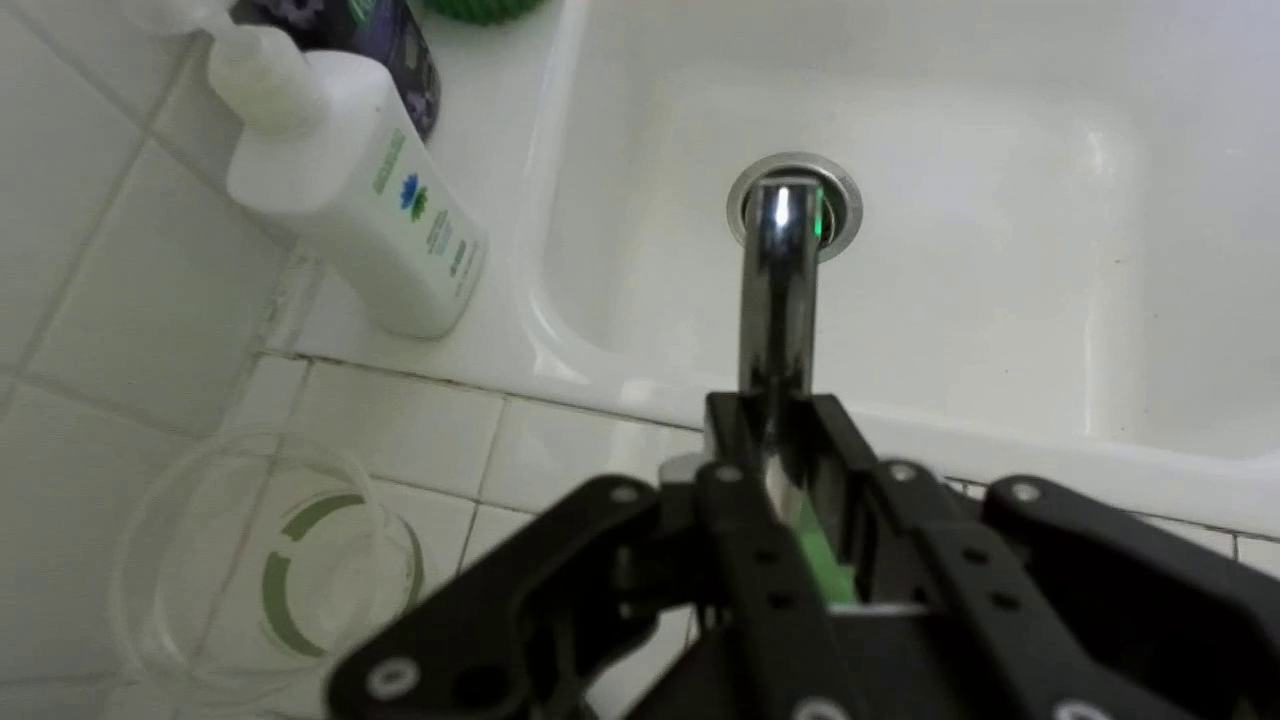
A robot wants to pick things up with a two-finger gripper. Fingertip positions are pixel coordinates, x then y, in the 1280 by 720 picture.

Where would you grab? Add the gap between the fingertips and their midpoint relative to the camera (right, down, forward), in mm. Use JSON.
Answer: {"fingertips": [[329, 681], [388, 479]], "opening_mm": 90, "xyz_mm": [-129, 98, 335]}

